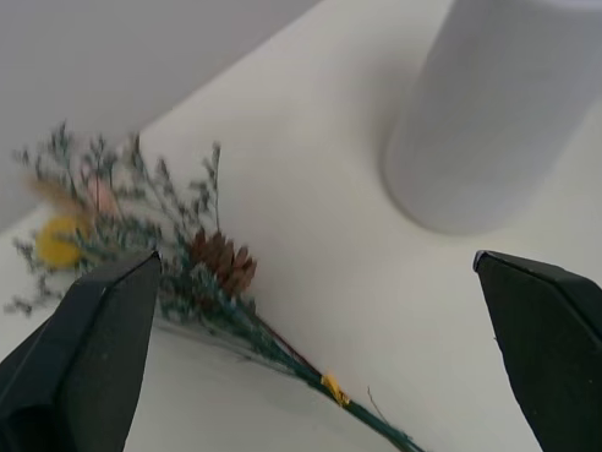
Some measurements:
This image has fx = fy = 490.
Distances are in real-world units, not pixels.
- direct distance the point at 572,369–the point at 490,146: 0.147 m
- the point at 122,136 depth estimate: 0.298 m
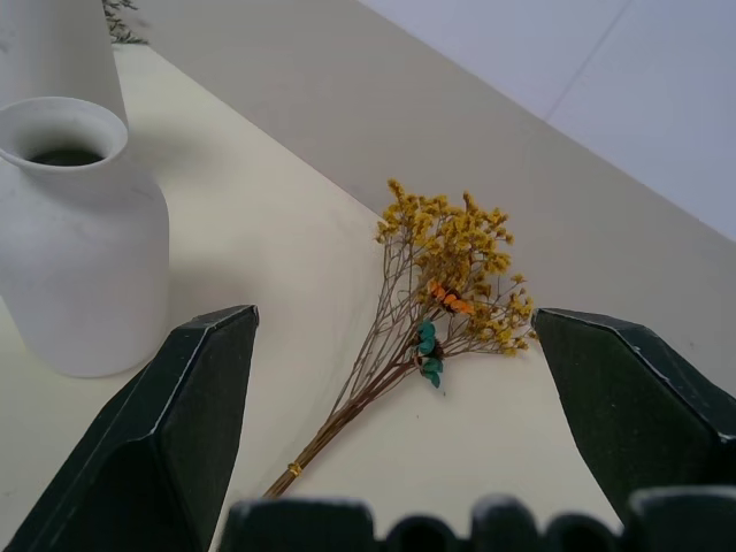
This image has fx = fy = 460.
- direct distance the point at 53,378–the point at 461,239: 0.277 m
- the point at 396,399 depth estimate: 0.314 m
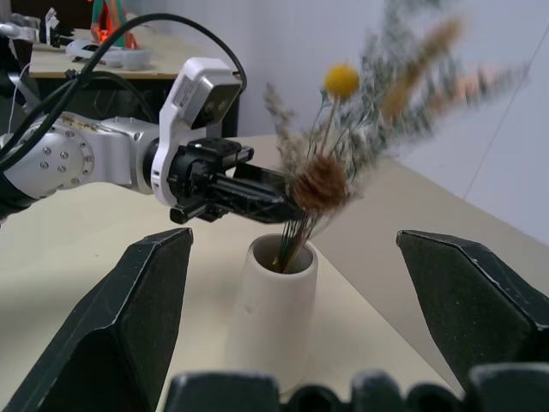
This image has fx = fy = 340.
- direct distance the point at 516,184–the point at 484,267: 0.638 m
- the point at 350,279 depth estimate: 0.442 m
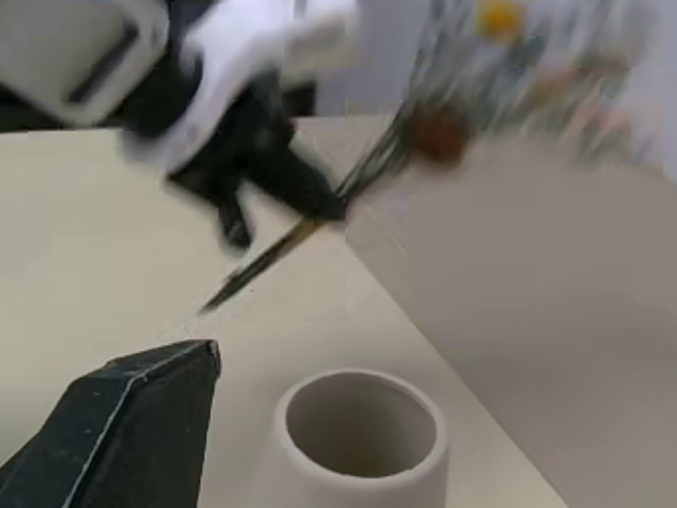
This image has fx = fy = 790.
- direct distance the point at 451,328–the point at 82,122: 0.299 m
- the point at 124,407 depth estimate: 0.074 m
